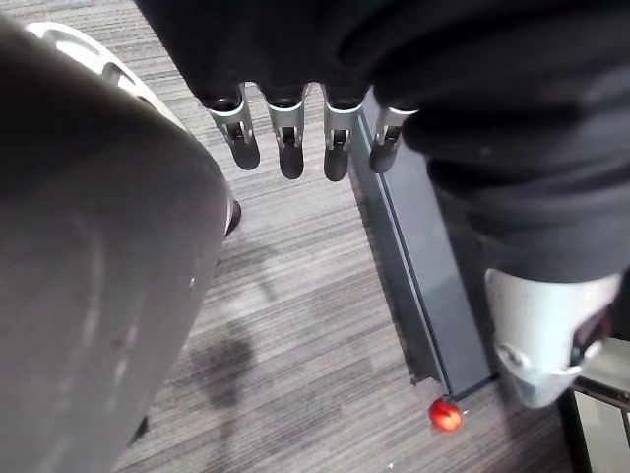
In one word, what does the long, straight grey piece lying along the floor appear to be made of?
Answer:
Metal
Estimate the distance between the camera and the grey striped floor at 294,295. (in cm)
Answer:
58.9
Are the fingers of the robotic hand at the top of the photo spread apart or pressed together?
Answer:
The fingers are spread slightly apart, with gaps between them.
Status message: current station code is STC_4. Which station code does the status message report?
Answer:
STC_4
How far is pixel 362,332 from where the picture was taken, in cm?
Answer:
61.6
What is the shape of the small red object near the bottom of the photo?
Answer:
Round, like a ball
